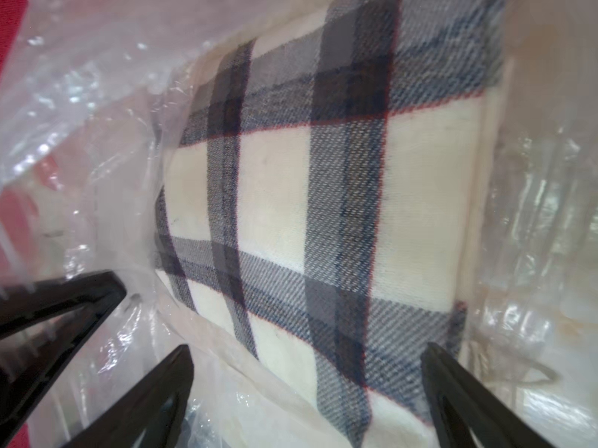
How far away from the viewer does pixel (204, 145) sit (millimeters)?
Approximately 226 mm.
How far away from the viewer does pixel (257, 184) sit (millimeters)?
Approximately 185 mm.
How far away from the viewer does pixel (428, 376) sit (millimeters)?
Approximately 97 mm.
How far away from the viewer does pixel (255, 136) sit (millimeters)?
Approximately 183 mm.
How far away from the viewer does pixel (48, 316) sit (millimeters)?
Approximately 110 mm.
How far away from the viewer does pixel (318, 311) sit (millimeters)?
Approximately 170 mm.
